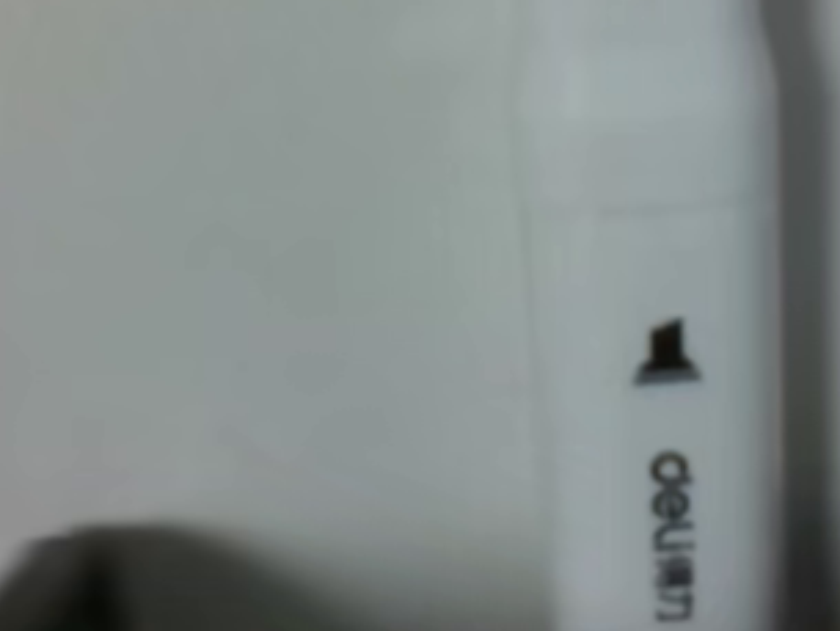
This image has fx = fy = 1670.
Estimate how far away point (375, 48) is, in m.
0.11
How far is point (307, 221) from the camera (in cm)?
11.5
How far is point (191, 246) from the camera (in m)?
0.12
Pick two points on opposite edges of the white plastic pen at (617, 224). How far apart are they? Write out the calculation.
Real size ≈ 1.4 cm
Edges: (530, 229), (772, 217)
Apparent size = √((772 − 530)² + (229 − 217)²) = 242 px
